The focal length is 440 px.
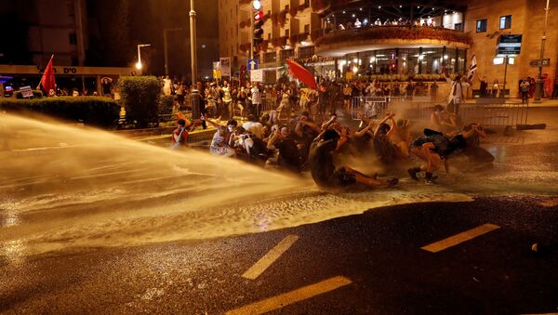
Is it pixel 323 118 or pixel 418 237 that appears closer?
pixel 418 237

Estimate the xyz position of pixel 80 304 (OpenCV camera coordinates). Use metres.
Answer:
(-1.73, 1.28, 3.79)

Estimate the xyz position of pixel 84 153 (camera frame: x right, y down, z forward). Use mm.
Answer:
(-5529, -106, 12359)

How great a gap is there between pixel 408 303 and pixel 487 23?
117 ft

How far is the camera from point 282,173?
29.1ft

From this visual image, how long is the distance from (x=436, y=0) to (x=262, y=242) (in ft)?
108

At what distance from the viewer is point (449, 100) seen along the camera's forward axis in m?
16.2

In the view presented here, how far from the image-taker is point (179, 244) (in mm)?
5125

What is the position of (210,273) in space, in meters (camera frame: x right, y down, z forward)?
(-0.68, 1.16, 4.35)

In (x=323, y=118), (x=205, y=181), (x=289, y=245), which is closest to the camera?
(x=289, y=245)

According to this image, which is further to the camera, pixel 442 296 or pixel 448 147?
pixel 448 147

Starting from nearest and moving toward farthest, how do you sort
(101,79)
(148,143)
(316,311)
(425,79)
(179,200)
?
(316,311), (179,200), (148,143), (425,79), (101,79)

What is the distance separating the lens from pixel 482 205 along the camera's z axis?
21.2ft

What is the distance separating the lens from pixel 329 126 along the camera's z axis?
8.27 metres

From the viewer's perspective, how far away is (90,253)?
491 cm

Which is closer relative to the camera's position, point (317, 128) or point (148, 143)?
point (317, 128)

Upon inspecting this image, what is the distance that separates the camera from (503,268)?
439 centimetres

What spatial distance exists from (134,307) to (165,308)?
0.27 meters

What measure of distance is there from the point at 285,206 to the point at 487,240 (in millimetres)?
2778

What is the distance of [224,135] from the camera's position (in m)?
10.5

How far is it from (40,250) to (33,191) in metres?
3.46

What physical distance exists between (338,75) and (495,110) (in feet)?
73.5

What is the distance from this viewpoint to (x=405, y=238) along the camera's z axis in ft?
17.1
